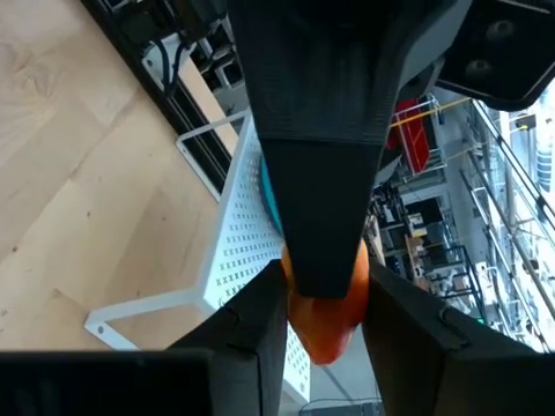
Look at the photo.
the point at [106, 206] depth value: 0.40 m.
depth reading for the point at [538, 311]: 4.62 m.
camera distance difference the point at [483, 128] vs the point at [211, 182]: 4.51 m.
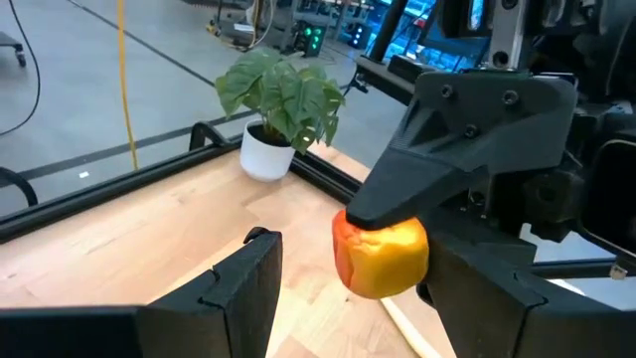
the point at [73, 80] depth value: 2.28 m.
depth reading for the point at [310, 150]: 0.71 m.
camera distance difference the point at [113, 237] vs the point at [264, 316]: 0.31 m.
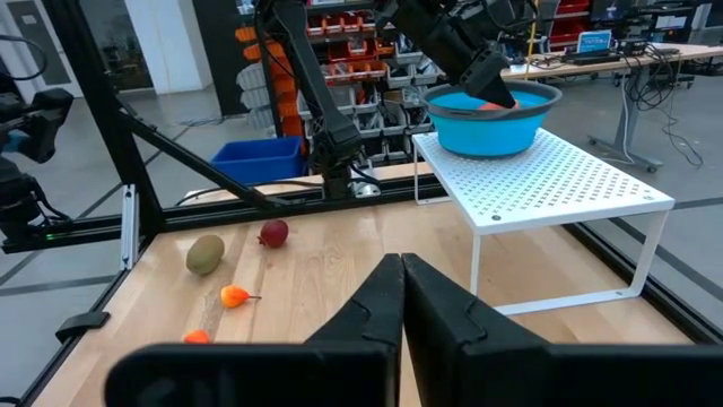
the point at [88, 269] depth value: 2.06 m.
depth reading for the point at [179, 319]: 0.49 m.
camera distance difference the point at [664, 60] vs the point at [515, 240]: 1.59 m.
